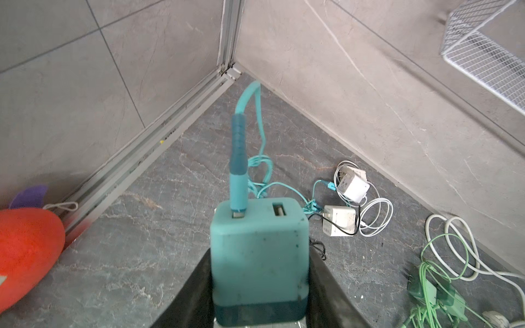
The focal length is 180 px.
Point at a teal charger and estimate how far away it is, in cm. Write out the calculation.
Location: (259, 249)
Opposite edges: (211, 263), (308, 260)
Span in pixels = √((308 − 211)² + (263 − 260)²) = 97 px
Real span ≈ 3.9 cm
Depth = focal length × real span / span in pixels = 180 × 3.9 / 97 = 7.2 cm
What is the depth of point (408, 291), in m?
0.401
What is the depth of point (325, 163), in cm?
47.1
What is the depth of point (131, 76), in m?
0.311
